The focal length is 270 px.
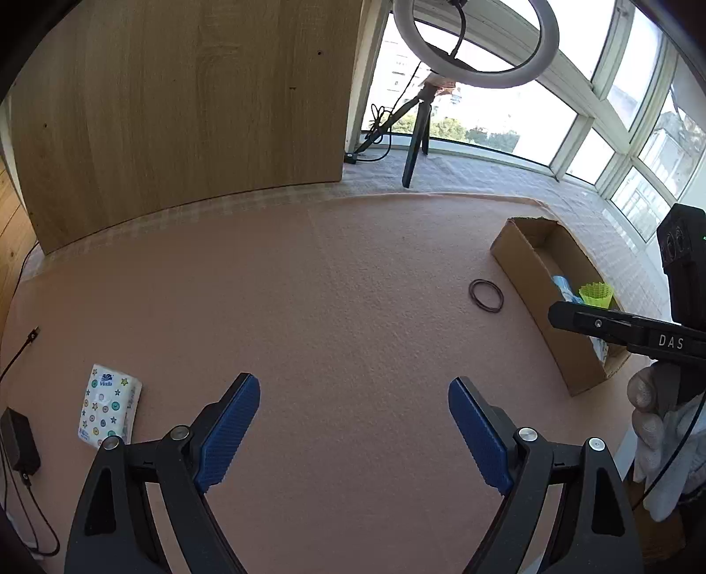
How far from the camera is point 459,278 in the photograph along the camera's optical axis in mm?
320

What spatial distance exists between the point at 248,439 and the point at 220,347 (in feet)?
0.28

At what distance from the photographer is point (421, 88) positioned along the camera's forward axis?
354 mm

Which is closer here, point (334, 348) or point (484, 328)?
point (334, 348)

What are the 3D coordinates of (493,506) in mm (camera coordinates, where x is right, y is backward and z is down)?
(127, -171, 187)

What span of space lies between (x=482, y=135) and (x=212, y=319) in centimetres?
77.8

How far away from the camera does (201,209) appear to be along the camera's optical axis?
12.50 inches

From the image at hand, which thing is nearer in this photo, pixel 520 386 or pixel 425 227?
pixel 520 386

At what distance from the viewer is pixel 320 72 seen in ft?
0.86

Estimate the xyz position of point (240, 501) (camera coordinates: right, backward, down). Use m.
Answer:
(-0.086, -0.150, 0.152)

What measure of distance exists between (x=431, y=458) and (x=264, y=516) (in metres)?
0.14

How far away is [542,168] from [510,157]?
22.5cm

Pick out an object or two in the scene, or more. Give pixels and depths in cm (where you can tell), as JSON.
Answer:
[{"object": "black adapter", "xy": [17, 442]}, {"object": "wooden panel", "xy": [185, 111], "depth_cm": 22.8}, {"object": "ring", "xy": [486, 296]}, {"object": "tissue pack", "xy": [110, 405]}, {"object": "box", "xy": [521, 260], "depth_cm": 30.9}]

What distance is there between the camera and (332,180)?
0.39 metres

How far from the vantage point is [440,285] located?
1.007 feet

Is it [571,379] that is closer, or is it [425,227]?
[571,379]

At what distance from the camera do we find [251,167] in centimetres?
32.7

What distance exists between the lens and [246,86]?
0.24m
